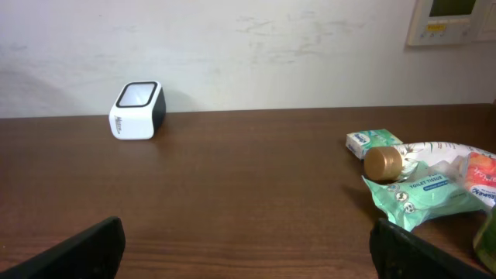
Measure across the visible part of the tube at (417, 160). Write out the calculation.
Actual size ≈ 17.5 cm
Opposite edges: (364, 166), (490, 153)
Apparent size = √((490 - 364)² + (166 - 153)²) = 127 px
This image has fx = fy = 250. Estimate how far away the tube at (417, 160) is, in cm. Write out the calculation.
Distance = focal length × actual size / apparent size = 250 × 17.5 / 127 = 34.4 cm
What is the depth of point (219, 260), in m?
0.271
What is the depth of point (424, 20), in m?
0.511
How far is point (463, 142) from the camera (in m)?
0.453
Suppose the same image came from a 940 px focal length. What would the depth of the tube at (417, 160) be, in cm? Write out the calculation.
Distance = focal length × actual size / apparent size = 940 × 17.5 / 127 = 129.5 cm
